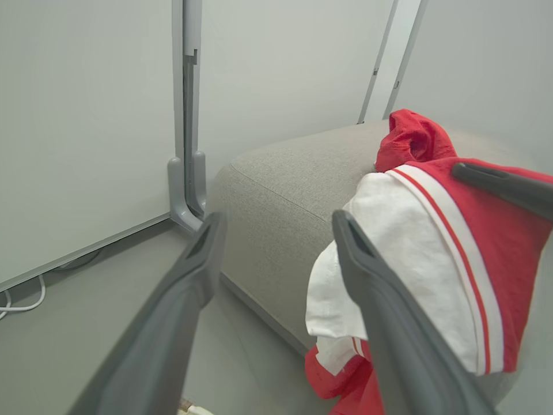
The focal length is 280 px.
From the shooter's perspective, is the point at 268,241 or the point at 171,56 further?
the point at 171,56

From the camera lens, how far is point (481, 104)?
111.9cm

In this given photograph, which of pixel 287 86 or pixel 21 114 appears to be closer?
pixel 21 114

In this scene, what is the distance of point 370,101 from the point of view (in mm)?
1492

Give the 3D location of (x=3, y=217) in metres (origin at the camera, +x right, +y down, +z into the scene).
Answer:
(-0.494, 0.017, 0.507)

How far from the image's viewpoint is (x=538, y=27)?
2.985ft

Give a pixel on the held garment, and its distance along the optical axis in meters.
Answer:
[438, 259], 0.170 meters

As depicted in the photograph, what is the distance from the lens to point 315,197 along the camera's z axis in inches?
17.46

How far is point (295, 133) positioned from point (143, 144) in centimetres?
63.1

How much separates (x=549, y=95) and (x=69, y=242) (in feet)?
5.203

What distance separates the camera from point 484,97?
110.3 centimetres

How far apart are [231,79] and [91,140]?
15.41 inches

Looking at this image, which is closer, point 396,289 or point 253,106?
point 396,289

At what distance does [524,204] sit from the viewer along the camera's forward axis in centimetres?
15.2

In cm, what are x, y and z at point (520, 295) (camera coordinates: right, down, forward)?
(14.4, 5.2, 15.7)

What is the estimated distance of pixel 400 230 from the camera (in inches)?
7.15

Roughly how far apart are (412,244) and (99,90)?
0.615 m

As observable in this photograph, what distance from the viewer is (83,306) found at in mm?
623
